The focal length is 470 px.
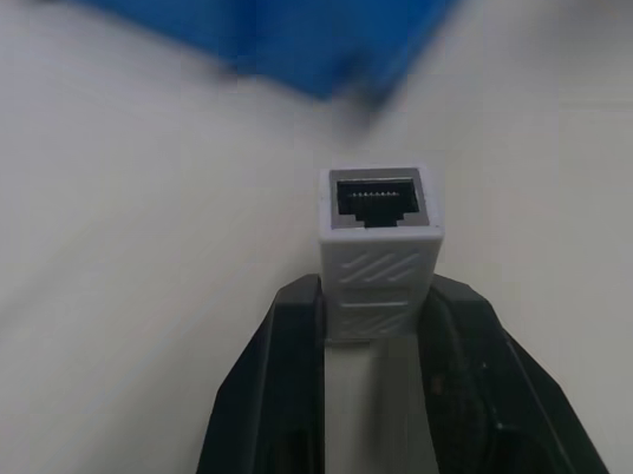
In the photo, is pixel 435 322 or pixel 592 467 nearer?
pixel 592 467

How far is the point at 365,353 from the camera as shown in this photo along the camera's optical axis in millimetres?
99

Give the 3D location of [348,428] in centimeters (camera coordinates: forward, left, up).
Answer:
(9.1, -0.6, -3.8)

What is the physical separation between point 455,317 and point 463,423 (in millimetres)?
17

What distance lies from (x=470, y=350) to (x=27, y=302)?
96 millimetres

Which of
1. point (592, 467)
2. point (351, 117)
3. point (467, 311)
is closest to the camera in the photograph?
point (592, 467)

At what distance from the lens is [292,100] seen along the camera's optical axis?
0.148 metres

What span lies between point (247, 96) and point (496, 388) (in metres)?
0.117

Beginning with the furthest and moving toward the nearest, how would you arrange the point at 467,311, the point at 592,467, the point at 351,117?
the point at 351,117 > the point at 467,311 > the point at 592,467

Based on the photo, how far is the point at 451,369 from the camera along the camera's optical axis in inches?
2.72

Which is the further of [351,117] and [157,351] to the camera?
[351,117]

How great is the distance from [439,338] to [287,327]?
0.026m

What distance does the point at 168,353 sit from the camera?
9.9 cm

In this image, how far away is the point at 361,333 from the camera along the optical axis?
0.094 meters

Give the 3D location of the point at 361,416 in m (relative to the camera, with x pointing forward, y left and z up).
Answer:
(0.093, -0.009, -0.036)

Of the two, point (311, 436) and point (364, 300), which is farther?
point (364, 300)

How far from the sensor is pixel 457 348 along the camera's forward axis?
68 millimetres

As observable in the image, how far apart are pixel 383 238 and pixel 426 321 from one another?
21 millimetres

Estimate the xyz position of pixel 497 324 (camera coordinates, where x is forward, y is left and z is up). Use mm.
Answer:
(71, -28, -14)

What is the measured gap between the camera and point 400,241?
7.6 cm

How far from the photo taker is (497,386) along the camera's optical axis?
0.203ft

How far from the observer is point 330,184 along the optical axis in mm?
83
